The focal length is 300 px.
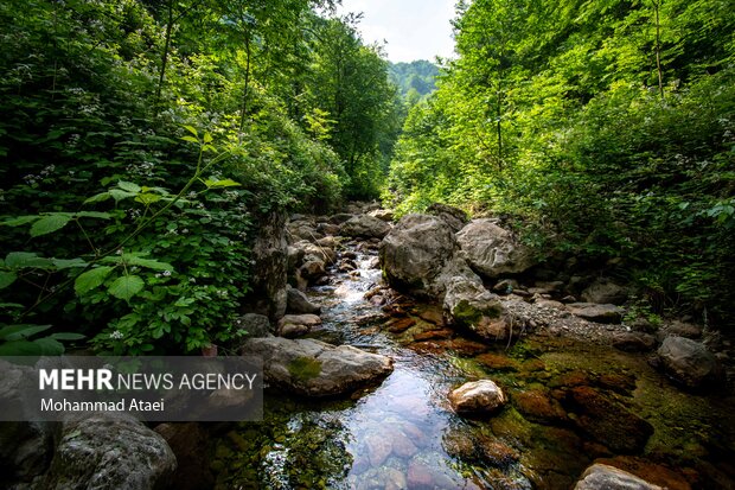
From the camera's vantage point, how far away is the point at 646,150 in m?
5.60

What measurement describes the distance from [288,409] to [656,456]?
3.76 meters

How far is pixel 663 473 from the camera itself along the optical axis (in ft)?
8.75

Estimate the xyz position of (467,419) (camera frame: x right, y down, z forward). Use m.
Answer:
(1.15, 2.00, 3.40)

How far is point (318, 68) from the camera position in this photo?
66.6 ft

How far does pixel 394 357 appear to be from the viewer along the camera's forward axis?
15.4 ft

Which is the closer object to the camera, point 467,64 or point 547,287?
point 547,287

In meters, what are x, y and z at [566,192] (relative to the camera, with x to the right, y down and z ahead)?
(4.06, -1.07, 6.07)

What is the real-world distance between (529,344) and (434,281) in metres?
2.44

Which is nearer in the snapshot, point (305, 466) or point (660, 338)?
point (305, 466)

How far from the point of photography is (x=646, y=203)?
4.80 meters

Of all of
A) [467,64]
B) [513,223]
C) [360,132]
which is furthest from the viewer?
[360,132]

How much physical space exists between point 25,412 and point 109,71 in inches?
153

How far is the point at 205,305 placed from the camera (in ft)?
10.0

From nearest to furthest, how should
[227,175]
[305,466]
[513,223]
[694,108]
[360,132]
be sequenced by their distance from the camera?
[305,466] < [227,175] < [694,108] < [513,223] < [360,132]

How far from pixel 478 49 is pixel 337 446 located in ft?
40.8

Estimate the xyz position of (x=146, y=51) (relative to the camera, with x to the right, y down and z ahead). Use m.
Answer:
(-3.69, -3.22, 4.95)

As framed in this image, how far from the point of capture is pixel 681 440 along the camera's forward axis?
9.86 feet

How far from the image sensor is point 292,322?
527 centimetres

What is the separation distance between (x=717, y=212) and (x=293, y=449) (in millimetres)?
4838

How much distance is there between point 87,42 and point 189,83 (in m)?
1.84

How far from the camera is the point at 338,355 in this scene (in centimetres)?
409

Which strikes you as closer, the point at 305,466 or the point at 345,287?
the point at 305,466
